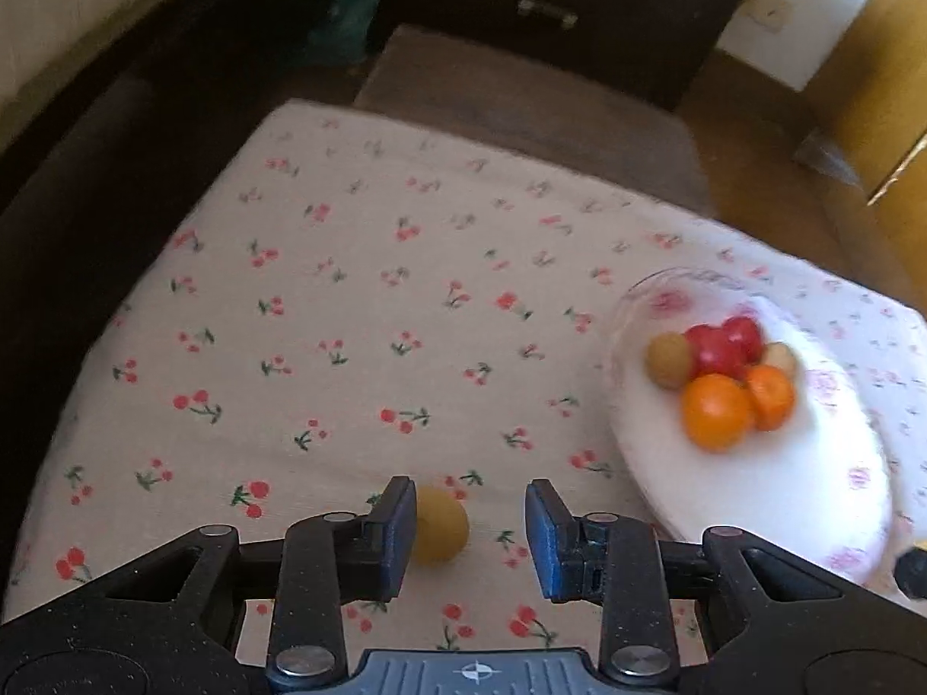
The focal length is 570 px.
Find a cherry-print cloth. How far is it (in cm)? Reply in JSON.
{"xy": [378, 298], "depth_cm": 25.8}
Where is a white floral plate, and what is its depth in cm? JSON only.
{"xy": [810, 486], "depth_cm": 26.7}
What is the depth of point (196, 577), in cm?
7.7
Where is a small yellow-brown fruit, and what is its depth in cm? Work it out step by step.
Position in the image: (670, 356)
Edges: (668, 332), (668, 389)
Size in pixels = 389 - 332 = 57 px
Real size ~ 2.7 cm
Distance from the camera = focal length * real size / size in pixels = 570 * 2.7 / 57 = 27.0 cm
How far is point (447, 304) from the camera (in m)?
0.270
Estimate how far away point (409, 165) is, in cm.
32.4
